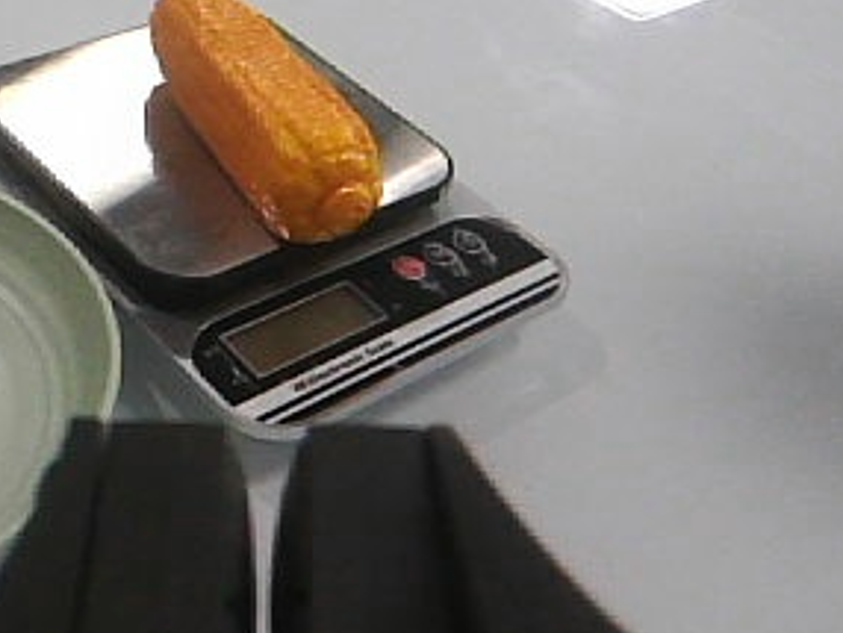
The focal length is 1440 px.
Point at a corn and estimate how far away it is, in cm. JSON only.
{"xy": [269, 113], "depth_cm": 46.9}
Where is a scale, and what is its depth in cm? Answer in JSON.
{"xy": [287, 334], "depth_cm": 45.9}
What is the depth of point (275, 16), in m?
0.681
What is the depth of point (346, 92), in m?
0.555
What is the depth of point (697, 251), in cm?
56.4
